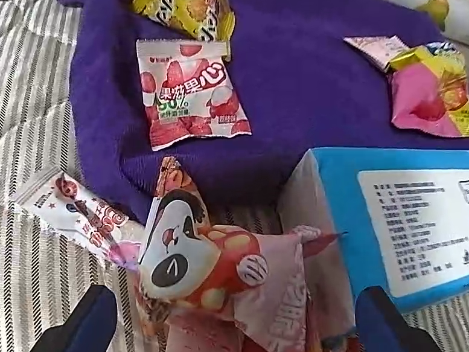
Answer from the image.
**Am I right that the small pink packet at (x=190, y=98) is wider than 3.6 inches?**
no

